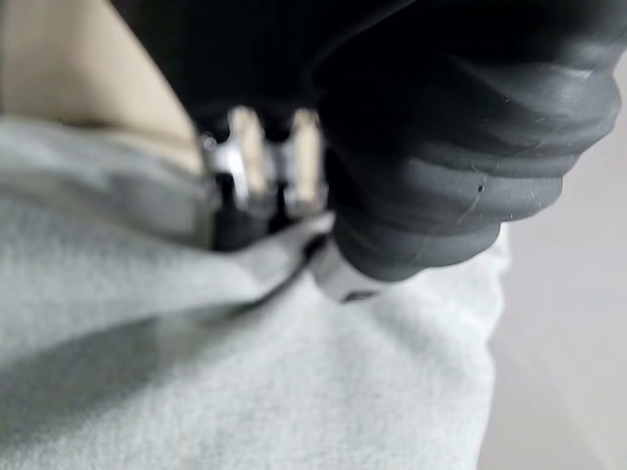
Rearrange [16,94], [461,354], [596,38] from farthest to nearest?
1. [16,94]
2. [461,354]
3. [596,38]

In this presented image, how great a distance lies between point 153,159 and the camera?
0.127m

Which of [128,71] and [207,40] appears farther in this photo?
[128,71]

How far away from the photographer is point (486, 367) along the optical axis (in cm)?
9.4

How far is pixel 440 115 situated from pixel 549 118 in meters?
0.016

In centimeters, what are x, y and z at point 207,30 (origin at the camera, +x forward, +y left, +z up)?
(6.4, 2.4, 4.6)

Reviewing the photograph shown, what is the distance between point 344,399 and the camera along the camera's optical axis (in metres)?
0.078

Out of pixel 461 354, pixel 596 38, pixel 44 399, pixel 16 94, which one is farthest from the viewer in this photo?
pixel 16 94

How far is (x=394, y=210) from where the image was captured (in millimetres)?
61

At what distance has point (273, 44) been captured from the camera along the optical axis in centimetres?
6.4

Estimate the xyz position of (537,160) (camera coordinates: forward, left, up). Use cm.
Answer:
(5.5, -3.9, 1.7)

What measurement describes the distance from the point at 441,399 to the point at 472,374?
1.4 cm

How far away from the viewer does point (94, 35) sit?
136 millimetres

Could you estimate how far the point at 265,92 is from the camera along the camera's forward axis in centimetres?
7.3

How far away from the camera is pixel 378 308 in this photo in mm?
96

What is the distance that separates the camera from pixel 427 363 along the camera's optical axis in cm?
9.0

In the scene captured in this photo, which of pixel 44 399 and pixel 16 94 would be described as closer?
pixel 44 399

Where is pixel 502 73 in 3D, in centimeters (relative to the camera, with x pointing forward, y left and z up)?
(4.6, -2.7, 2.7)

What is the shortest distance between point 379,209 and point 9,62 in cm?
18.4

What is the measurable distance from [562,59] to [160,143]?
152 millimetres

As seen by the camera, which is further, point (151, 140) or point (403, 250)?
point (151, 140)
